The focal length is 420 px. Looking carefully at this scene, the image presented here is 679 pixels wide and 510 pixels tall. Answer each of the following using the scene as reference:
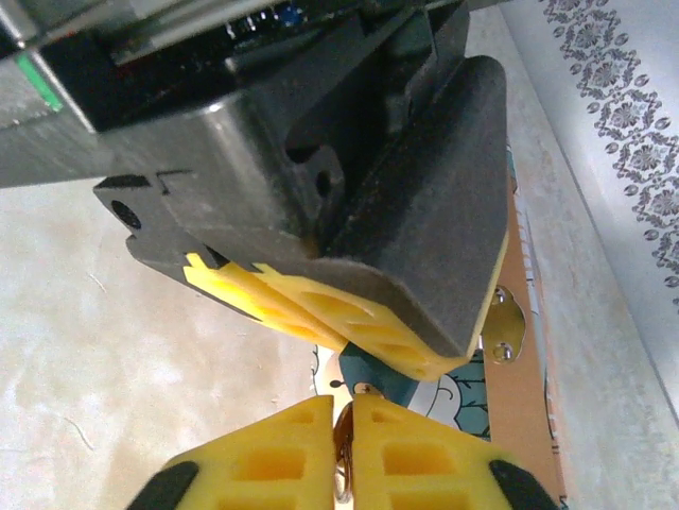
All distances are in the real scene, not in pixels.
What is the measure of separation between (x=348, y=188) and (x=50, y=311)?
14.3 cm

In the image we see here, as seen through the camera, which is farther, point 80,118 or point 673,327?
point 673,327

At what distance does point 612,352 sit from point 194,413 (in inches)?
16.78

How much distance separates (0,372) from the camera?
0.134 metres

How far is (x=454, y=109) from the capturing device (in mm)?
67

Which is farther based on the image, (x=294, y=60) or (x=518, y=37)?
(x=518, y=37)

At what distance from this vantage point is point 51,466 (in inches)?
5.28

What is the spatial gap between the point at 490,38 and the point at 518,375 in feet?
1.746

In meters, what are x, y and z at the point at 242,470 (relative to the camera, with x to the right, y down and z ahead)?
(-0.016, 0.034, 0.066)

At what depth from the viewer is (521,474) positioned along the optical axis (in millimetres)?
61

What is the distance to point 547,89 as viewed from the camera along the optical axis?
578 millimetres

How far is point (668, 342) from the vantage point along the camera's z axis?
0.497m

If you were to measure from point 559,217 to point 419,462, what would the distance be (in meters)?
0.454

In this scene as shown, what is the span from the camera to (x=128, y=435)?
0.491 ft

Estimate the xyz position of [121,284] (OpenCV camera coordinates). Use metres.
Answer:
(-0.087, 0.010, 0.165)

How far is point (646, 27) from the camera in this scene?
1.621 feet

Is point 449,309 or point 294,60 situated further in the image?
point 449,309

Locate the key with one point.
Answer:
(342, 458)
